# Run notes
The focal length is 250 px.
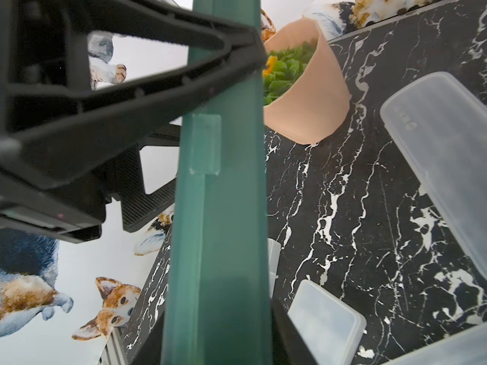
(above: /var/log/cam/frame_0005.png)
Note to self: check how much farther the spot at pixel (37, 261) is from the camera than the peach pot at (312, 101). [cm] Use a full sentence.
Depth-wise, the spot at pixel (37, 261) exceeds the peach pot at (312, 101) by 19.3 cm.

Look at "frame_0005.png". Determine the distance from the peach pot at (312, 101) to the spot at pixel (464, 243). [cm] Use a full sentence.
In the real scene, the peach pot at (312, 101) and the spot at pixel (464, 243) are separated by 19.2 cm, point to point.

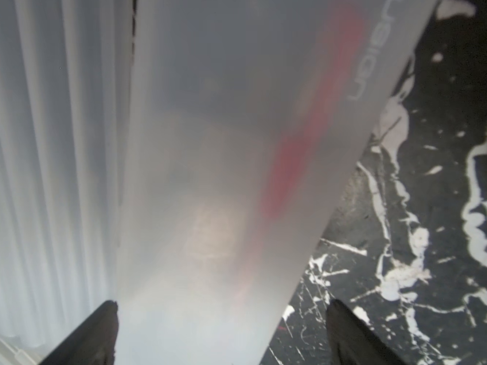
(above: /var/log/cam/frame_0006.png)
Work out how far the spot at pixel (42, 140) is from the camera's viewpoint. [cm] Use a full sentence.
The picture puts the spot at pixel (42, 140) at a depth of 9.6 cm.

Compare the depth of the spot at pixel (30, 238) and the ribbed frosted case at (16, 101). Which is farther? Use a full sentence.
Between the ribbed frosted case at (16, 101) and the spot at pixel (30, 238), the one that lies farther from the camera is the spot at pixel (30, 238).

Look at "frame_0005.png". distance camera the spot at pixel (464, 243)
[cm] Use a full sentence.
The distance between the lens and the spot at pixel (464, 243) is 23.4 cm.

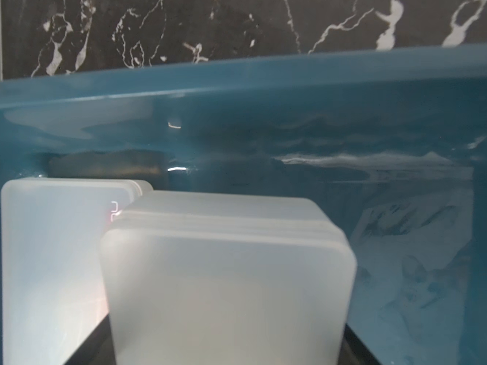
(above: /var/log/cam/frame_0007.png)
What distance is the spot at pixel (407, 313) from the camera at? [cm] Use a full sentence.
The range from the camera to the spot at pixel (407, 313) is 14.1 cm.

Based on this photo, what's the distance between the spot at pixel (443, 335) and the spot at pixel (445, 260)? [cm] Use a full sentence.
The distance separating the spot at pixel (443, 335) and the spot at pixel (445, 260) is roughly 3.8 cm.

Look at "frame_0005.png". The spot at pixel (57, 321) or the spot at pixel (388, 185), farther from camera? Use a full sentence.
Between the spot at pixel (388, 185) and the spot at pixel (57, 321), the one that lies farther from the camera is the spot at pixel (57, 321).

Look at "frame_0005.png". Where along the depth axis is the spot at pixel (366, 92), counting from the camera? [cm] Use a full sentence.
The spot at pixel (366, 92) appears at a camera distance of 36.7 cm.

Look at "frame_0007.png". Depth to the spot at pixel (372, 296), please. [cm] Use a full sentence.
The picture puts the spot at pixel (372, 296) at a depth of 14.0 cm.

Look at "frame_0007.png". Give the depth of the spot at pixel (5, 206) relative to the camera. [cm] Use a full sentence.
The estimated depth of the spot at pixel (5, 206) from the camera is 10.4 cm.

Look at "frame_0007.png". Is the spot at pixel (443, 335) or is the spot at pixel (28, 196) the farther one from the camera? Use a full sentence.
Between the spot at pixel (443, 335) and the spot at pixel (28, 196), the one lying at greater depth is the spot at pixel (443, 335).

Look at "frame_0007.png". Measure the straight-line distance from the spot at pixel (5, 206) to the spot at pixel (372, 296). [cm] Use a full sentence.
The segment joining the spot at pixel (5, 206) and the spot at pixel (372, 296) has a length of 18.7 cm.

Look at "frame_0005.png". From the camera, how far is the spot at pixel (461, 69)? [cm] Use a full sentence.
The camera sees the spot at pixel (461, 69) at a depth of 29.3 cm.

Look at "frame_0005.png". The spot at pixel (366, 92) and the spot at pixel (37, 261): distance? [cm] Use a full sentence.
As the crow flies, the spot at pixel (366, 92) to the spot at pixel (37, 261) is 69.2 cm.

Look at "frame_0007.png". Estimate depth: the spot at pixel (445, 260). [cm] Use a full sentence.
The camera sees the spot at pixel (445, 260) at a depth of 13.8 cm.

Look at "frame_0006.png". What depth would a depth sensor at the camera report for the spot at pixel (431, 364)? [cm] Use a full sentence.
The spot at pixel (431, 364) has a depth from the camera of 14.8 cm.

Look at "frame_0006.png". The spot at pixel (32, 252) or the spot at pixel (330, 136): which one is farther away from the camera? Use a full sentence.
Given the spot at pixel (32, 252) and the spot at pixel (330, 136), the farther one from the lens is the spot at pixel (32, 252).

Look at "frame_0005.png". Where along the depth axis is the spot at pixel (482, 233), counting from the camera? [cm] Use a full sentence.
The spot at pixel (482, 233) has a depth from the camera of 22.8 cm.

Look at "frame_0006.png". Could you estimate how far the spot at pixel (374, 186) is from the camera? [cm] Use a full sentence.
The camera is separated from the spot at pixel (374, 186) by 10.4 cm.

